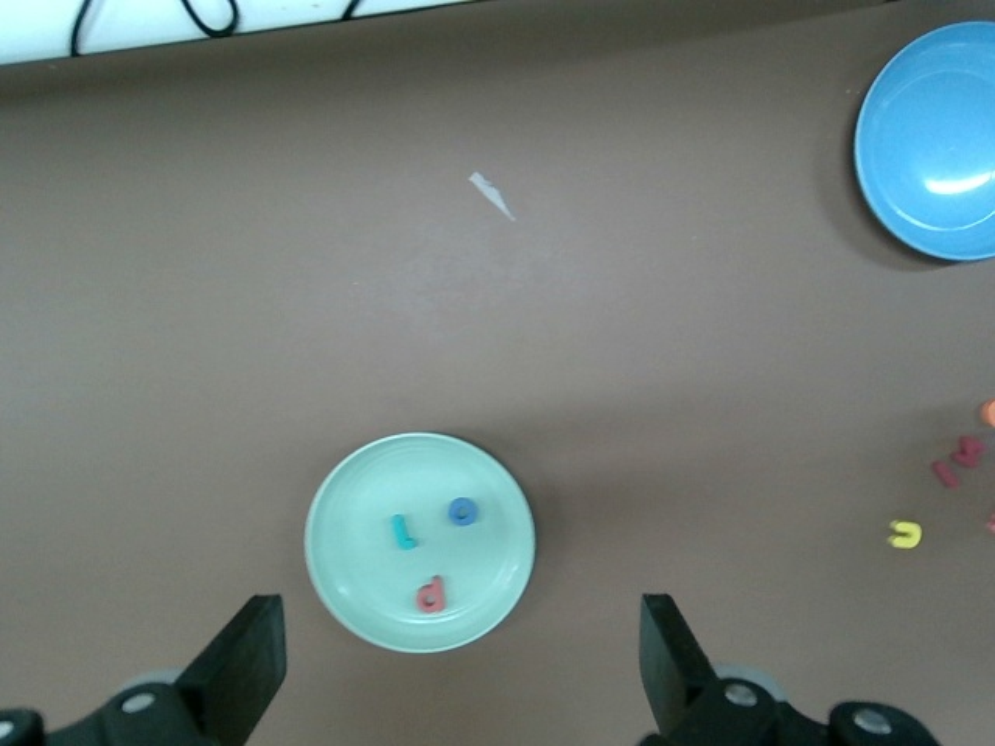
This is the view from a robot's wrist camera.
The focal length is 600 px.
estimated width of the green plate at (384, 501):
0.199 m
